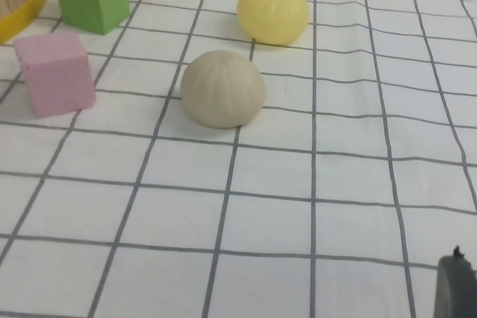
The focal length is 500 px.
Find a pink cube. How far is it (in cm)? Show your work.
Position in the image: (57, 76)
Edge pixels: (47, 34), (66, 113)
Size in the image = √((66 - 47)² + (113 - 34)²) = 81 px
Actual size ≈ 4.8 cm
Distance = focal length · actual size / size in the image = 500 · 4.8 / 81 = 29.6 cm
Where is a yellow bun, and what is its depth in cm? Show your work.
Position in the image: (272, 13)
Edge pixels: (236, 8), (310, 17)
Size in the image = √((310 - 236)² + (17 - 8)²) = 75 px
Actual size ≈ 5.7 cm
Distance = focal length · actual size / size in the image = 500 · 5.7 / 75 = 38.0 cm
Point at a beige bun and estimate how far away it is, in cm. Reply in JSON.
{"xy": [223, 90], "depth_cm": 29.8}
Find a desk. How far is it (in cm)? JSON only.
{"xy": [258, 295], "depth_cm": 24.3}
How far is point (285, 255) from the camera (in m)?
0.261
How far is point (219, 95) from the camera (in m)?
0.298
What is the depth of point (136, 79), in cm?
34.8
